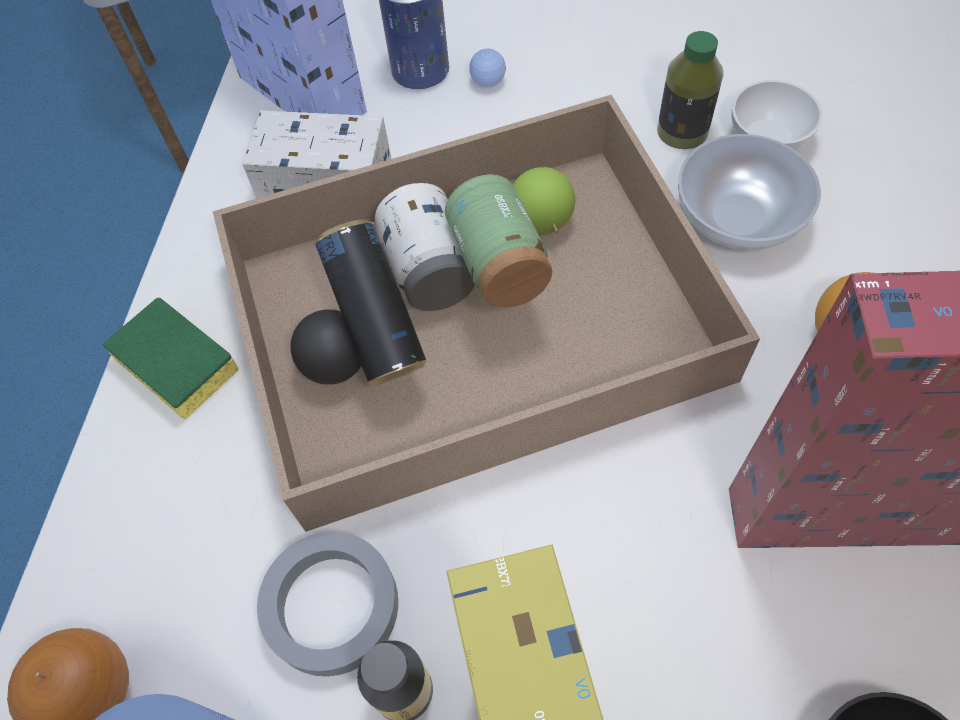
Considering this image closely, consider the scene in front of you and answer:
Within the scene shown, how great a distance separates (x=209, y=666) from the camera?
0.66 meters

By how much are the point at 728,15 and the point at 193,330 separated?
2.305 ft

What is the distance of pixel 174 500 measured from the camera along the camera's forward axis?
727 mm

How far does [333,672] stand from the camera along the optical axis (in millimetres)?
639

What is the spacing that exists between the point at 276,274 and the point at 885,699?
2.063ft

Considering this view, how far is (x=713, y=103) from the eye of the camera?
850 millimetres

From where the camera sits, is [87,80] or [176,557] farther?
[87,80]

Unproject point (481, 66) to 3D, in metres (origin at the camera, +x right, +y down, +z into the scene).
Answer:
(0.002, -0.319, 0.922)

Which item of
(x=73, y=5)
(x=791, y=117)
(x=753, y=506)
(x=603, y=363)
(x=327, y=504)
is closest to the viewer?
(x=753, y=506)

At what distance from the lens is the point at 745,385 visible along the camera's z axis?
75.5 centimetres

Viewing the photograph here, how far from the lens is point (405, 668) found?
1.817ft

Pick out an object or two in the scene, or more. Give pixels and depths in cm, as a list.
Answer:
- jar [423,247]: 75.4 cm
- box [310,148]: 83.8 cm

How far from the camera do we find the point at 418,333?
2.608 feet

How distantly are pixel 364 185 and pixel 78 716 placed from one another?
0.50 meters

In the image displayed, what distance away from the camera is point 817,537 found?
65.9cm

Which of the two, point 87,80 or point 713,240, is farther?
point 87,80

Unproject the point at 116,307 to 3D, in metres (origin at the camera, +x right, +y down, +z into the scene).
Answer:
(-0.738, -0.107, 1.724)

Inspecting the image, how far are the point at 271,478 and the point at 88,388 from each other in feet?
3.50
